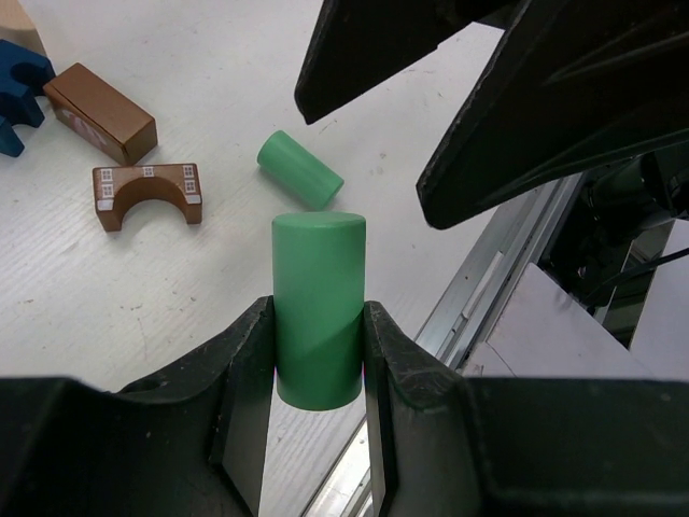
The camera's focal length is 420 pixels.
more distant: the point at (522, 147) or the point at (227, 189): The point at (227, 189)
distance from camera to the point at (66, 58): 0.295 metres
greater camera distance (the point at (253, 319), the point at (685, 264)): The point at (685, 264)
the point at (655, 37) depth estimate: 0.083 metres
